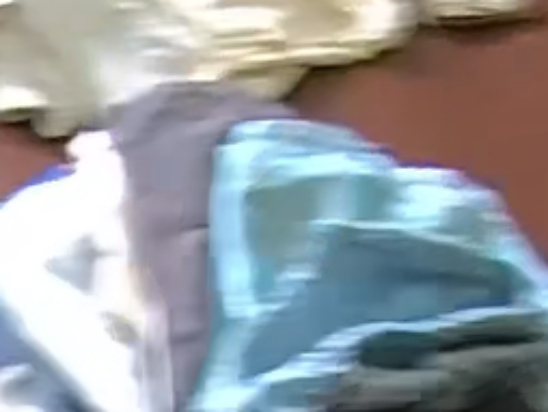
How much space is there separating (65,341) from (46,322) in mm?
13

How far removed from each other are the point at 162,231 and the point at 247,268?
0.144 feet

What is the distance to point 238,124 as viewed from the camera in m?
0.593

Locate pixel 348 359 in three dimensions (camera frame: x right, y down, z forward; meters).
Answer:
(0.023, 0.048, 0.403)

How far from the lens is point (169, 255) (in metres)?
0.544

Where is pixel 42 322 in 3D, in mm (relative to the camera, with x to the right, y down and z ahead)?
(-98, 49, 532)

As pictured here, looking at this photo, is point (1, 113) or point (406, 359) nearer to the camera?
point (406, 359)

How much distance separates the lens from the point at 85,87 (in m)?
0.721

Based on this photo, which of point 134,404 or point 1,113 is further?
point 1,113

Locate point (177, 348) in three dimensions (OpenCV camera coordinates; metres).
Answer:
(-0.039, 0.058, 0.521)

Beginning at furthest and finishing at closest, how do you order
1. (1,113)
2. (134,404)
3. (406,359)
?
(1,113)
(134,404)
(406,359)

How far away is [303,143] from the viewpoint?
58.8cm

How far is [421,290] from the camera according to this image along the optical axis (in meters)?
0.466

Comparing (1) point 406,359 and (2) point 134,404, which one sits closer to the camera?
(1) point 406,359

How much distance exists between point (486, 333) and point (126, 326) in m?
0.169

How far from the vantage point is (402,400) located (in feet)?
1.346

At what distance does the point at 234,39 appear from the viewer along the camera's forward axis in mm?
778

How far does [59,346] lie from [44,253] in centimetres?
5.3

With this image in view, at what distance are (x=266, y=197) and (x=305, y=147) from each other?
38mm

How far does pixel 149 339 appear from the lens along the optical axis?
0.525m

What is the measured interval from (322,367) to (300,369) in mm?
10

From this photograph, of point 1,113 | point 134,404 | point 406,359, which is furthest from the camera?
point 1,113

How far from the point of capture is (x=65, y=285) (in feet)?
1.792
